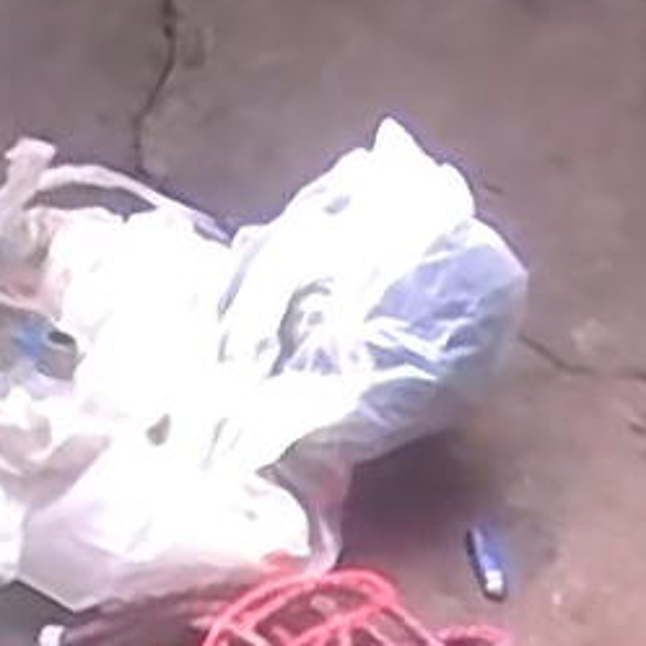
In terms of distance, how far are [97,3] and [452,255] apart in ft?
1.386

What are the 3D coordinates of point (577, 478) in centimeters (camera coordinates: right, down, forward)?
(11.5, 7.0, 73.5)

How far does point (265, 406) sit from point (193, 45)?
32.0cm

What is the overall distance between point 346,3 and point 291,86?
0.253 ft

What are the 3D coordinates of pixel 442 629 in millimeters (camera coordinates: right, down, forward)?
(50, 128, 675)

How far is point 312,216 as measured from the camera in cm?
72.7

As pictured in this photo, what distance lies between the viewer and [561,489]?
2.396 feet

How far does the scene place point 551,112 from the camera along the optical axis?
2.935 feet

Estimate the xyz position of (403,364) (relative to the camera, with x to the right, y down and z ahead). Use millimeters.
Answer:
(33, 17, 664)

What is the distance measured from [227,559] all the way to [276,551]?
0.021 meters

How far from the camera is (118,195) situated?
80.1 centimetres

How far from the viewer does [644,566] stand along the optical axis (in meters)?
0.700

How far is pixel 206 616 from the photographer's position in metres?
0.656

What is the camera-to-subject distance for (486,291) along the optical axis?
68.5cm

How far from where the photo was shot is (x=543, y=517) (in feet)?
2.363

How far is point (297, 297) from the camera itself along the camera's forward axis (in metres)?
0.719

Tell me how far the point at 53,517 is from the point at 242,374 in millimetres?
105

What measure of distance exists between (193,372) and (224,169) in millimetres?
208
